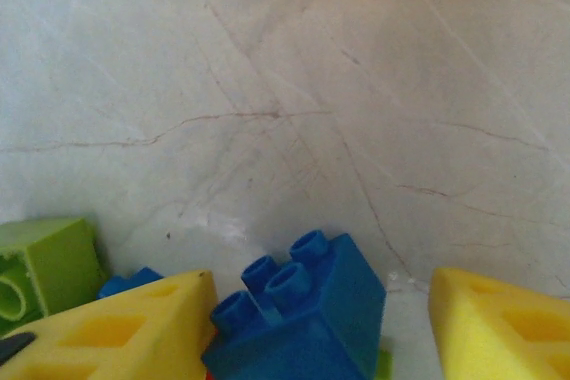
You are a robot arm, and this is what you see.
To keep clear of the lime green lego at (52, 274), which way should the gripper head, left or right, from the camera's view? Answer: right
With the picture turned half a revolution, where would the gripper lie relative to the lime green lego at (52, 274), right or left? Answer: left
